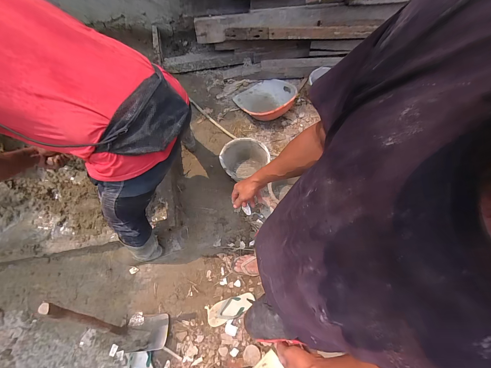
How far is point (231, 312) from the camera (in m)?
1.24
